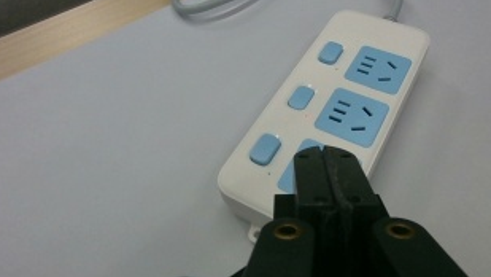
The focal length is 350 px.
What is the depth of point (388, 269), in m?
0.064
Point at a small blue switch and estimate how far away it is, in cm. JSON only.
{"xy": [332, 50], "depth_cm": 22.8}
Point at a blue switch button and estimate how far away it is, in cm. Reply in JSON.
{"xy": [267, 147], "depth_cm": 18.9}
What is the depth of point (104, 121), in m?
0.246
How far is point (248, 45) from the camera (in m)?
0.282
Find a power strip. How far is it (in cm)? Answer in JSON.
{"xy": [334, 107], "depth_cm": 20.4}
